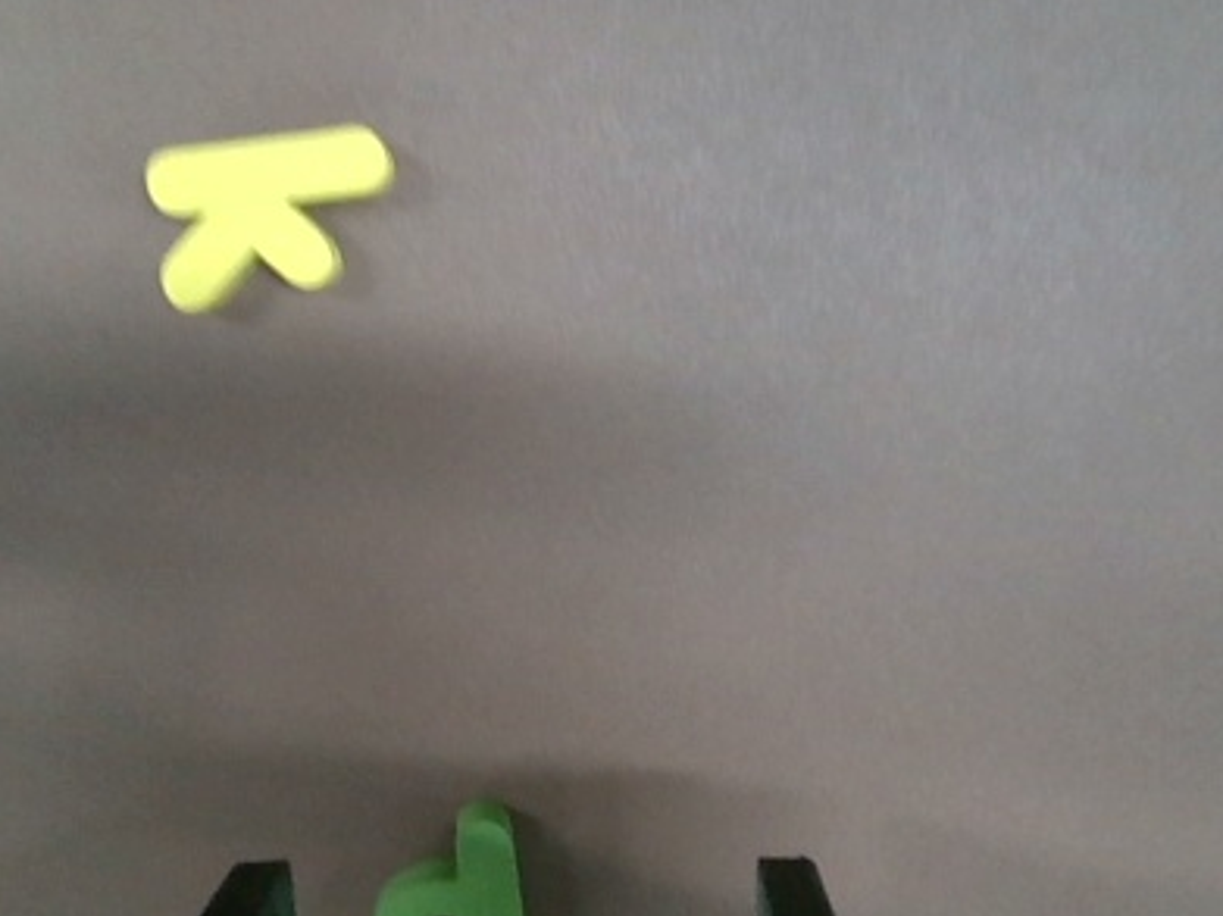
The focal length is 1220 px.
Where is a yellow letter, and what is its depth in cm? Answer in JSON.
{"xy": [264, 211], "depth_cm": 16.7}
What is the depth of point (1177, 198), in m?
0.179
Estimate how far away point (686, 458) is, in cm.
18.2
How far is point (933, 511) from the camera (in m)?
0.184
